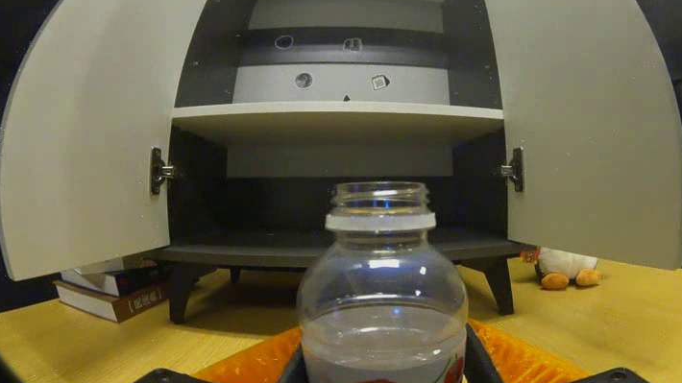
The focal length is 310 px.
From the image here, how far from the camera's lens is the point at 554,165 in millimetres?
262

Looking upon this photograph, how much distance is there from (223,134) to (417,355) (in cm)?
46.2

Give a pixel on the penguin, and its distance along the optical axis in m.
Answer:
(568, 268), 0.432 m

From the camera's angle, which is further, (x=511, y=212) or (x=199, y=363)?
(x=511, y=212)

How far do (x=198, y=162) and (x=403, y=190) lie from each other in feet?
1.406

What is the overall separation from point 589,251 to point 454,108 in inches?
9.62

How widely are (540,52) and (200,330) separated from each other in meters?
0.580

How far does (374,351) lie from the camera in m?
0.085

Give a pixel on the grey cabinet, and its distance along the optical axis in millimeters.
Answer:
(338, 121), 397 millimeters

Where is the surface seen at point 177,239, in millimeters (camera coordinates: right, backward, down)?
(-226, -376, 72)

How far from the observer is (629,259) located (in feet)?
0.533

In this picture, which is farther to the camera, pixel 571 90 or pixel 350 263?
pixel 571 90

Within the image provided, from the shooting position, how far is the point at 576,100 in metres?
0.217

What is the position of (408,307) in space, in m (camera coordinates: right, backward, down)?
(0.020, -0.090, 0.042)

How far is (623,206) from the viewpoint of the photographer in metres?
0.171

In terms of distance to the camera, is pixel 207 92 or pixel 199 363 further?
pixel 207 92

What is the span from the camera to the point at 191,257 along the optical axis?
0.342 metres

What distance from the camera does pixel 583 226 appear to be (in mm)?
221

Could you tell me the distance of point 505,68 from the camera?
0.340m
